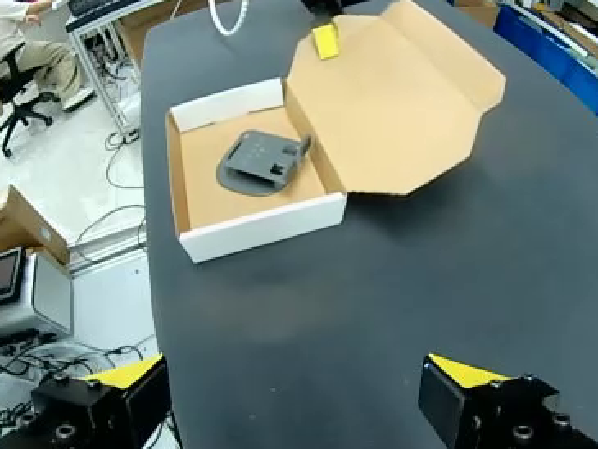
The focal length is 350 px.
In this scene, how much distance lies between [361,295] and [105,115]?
7.008ft

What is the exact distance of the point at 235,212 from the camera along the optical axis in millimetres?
326

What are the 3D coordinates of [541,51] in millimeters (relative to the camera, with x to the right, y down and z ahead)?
(1694, -1246, 1756)

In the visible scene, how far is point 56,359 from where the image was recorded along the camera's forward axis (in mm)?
844

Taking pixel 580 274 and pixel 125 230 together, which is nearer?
pixel 580 274

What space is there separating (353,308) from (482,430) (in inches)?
7.84

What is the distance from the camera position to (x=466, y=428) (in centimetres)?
7.1

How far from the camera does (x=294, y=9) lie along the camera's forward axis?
25.16 inches

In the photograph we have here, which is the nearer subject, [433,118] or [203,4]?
[433,118]

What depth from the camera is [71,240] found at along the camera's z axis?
1.297m

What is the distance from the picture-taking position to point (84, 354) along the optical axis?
879 mm

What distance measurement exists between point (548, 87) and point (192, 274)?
0.616 m

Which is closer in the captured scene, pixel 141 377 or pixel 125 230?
pixel 141 377

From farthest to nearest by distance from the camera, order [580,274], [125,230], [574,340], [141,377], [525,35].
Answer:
[525,35] → [125,230] → [580,274] → [574,340] → [141,377]

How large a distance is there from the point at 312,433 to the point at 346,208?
0.197 meters

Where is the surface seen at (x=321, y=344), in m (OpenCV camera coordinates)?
(0.017, 0.090, 0.248)

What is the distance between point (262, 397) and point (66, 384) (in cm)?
18.5

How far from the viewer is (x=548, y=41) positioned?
1.663 metres

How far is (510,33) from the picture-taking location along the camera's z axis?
1.949 m

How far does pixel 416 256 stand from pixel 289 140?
0.576 feet

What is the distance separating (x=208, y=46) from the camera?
1.820ft

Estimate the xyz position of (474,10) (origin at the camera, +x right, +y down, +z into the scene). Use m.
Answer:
(1.006, -1.255, 1.528)

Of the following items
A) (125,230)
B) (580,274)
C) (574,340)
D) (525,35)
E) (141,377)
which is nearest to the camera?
(141,377)
